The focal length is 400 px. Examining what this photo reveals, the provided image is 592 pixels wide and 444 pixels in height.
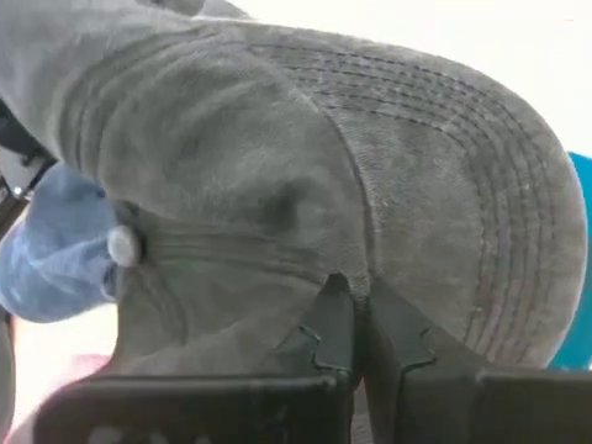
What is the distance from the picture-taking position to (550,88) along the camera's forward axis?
0.798ft

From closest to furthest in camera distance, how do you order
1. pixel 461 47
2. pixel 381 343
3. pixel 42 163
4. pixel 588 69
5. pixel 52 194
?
1. pixel 381 343
2. pixel 588 69
3. pixel 461 47
4. pixel 52 194
5. pixel 42 163

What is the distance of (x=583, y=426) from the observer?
3.5cm

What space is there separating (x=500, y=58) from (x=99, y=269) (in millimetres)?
346

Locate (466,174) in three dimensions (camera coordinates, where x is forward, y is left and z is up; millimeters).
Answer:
(122, -54, 15)

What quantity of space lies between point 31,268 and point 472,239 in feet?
1.381

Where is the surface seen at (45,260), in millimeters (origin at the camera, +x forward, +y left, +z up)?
(365, 224, -35)

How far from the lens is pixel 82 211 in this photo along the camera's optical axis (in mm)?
396

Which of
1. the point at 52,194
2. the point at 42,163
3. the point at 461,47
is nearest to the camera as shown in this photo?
the point at 461,47

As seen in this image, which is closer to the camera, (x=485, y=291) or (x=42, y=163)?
(x=485, y=291)

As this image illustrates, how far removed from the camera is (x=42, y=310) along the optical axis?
0.409m

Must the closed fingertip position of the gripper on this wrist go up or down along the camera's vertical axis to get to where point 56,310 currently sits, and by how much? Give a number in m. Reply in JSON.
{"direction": "down", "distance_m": 0.068}

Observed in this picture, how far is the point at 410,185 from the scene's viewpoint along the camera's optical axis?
0.403 ft

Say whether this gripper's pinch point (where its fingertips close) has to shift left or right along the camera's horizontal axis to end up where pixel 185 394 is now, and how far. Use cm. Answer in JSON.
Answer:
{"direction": "left", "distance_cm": 2.5}

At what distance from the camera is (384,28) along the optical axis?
1.062 ft

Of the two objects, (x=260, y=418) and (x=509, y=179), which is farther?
(x=509, y=179)

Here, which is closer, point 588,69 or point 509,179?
point 509,179

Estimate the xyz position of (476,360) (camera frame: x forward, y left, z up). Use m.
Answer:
(0.061, -0.028, -0.022)

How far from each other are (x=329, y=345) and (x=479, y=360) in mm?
24

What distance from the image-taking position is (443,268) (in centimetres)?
12.3

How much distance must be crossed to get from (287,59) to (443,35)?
0.216m

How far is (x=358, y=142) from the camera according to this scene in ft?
0.411

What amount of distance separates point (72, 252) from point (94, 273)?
0.031 metres

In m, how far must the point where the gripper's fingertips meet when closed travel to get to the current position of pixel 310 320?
0.034

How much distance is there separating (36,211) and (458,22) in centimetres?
41.5

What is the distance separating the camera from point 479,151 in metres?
0.122

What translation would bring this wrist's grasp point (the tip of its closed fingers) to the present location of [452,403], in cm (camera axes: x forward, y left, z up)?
(-6.3, -0.2, -0.2)
